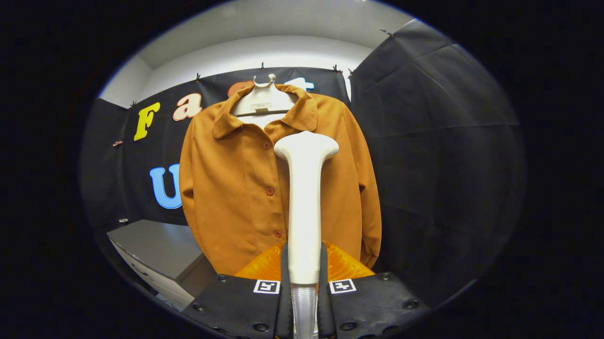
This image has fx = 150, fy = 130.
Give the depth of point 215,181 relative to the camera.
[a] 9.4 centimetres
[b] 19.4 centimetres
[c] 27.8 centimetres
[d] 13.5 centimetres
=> c
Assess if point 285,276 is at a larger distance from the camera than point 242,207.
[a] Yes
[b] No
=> b
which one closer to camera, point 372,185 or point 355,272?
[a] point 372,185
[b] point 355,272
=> b
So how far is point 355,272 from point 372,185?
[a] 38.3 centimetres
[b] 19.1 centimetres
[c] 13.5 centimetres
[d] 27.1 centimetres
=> d
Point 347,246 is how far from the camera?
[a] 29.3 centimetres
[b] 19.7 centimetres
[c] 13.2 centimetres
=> a
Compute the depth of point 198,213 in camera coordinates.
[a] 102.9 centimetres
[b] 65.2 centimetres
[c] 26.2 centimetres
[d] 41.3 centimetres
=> c
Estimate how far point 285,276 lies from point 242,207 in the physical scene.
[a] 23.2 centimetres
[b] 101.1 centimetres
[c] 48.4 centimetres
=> a
